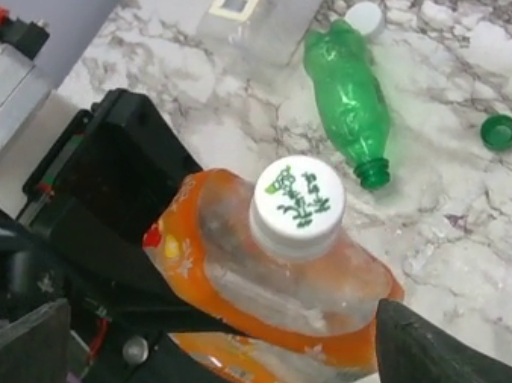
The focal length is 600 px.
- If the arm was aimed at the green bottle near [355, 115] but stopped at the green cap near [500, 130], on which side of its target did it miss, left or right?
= right
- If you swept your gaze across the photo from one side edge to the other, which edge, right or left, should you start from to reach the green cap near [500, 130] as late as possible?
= left
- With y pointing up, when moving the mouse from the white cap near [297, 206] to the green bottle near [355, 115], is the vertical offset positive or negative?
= positive
